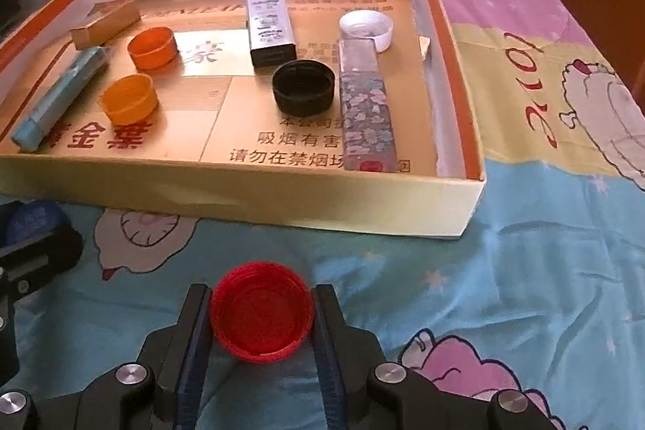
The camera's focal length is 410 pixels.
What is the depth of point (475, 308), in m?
0.119
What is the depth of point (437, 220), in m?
0.129
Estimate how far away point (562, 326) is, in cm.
10.8
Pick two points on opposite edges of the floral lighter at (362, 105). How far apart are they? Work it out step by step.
Real size ~ 1.9 cm
Opposite edges: (340, 106), (387, 104)
Size in pixels = sqrt((387 - 340)**2 + (106 - 104)**2) = 47 px
